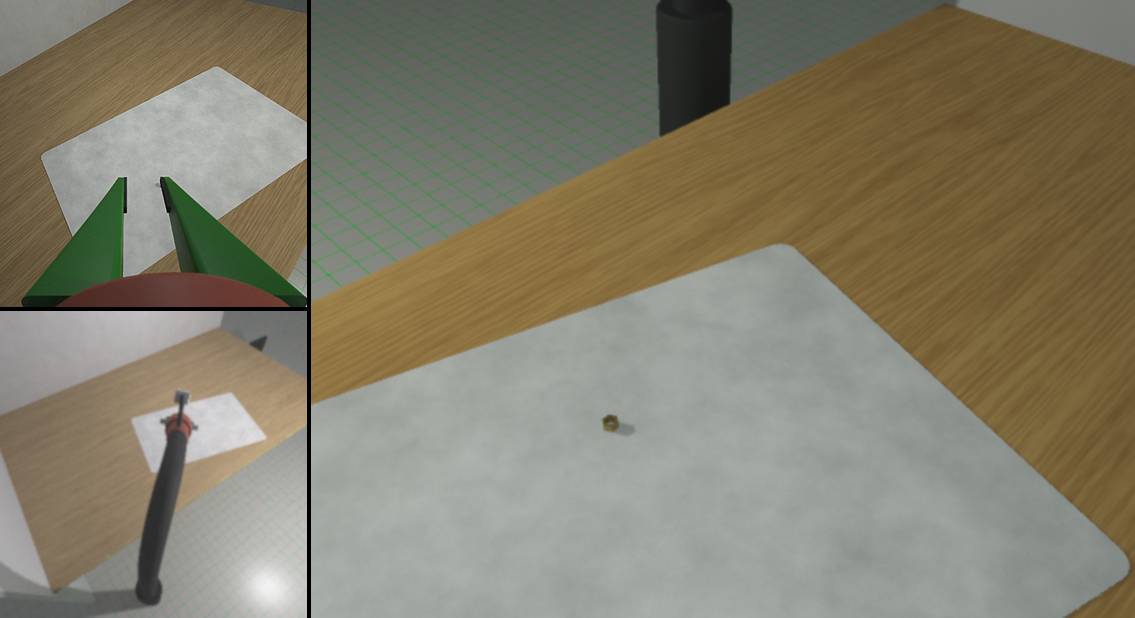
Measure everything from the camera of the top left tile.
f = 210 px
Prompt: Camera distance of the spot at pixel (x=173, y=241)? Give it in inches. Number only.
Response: 15.8

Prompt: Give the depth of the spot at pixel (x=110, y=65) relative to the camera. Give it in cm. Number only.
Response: 70.8

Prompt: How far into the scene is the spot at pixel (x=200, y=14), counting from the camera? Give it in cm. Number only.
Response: 87.5

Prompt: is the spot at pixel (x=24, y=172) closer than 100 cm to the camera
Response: yes

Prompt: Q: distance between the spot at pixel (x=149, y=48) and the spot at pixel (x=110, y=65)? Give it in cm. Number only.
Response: 15.9

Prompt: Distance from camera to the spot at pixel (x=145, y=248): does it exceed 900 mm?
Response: no

